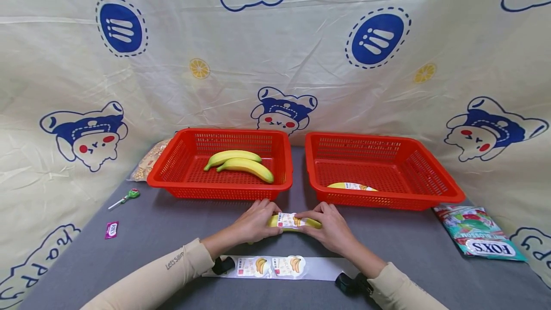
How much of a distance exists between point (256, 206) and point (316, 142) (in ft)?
0.995

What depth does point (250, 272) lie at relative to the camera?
43.1 cm

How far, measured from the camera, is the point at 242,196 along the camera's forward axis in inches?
19.53

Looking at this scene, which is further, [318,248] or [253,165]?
[253,165]

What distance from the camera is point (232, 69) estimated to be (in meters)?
0.579

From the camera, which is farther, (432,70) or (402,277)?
(432,70)

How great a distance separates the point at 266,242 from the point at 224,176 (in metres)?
0.258

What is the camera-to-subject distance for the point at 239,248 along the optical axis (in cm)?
47.3

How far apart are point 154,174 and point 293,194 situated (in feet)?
1.222

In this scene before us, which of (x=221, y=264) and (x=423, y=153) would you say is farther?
(x=423, y=153)

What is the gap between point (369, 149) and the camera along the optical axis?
767 mm

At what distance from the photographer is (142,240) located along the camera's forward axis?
481mm

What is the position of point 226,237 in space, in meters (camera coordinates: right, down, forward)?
(-0.072, 0.167, 0.383)

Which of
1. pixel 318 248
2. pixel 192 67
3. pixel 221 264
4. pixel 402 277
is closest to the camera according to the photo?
pixel 402 277

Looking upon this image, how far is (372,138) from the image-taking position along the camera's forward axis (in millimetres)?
707

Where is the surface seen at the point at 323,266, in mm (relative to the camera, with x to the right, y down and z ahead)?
(121, 261, 440)

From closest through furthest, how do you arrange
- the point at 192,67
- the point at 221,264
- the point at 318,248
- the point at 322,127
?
the point at 221,264 < the point at 318,248 < the point at 192,67 < the point at 322,127

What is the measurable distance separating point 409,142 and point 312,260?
50.3 cm

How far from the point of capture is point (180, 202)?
56.8 centimetres

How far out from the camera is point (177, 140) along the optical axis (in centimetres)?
63.1

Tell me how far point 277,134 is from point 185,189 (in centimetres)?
33.2

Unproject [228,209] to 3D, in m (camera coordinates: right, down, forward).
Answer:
(-0.100, 0.160, 0.556)

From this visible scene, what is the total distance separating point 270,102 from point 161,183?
39.1 centimetres
